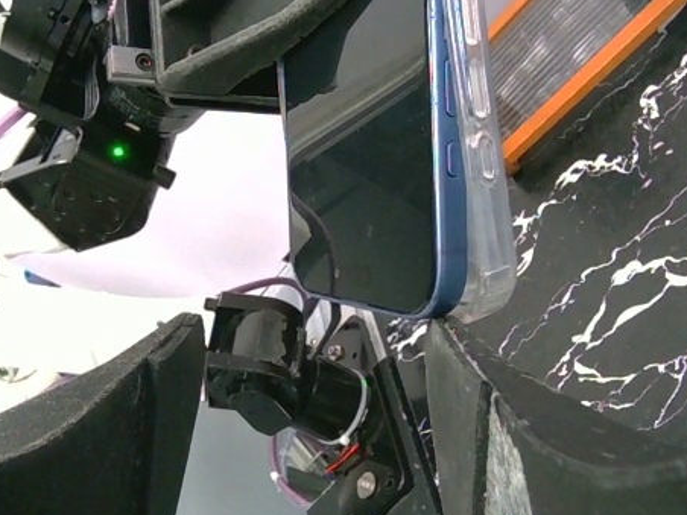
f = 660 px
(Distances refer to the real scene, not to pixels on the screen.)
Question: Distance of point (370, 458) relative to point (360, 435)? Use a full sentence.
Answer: A straight line from point (360, 435) to point (370, 458) would be 20 millimeters long.

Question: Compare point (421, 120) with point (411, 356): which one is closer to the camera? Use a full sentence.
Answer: Looking at point (421, 120) and point (411, 356), the camera sits closer to point (421, 120).

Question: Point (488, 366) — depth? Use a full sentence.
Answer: Looking through the camera, point (488, 366) is about 108 millimeters away.

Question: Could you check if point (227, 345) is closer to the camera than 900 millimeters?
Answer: yes

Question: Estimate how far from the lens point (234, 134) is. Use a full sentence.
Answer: From the lens, point (234, 134) is about 709 millimeters away.

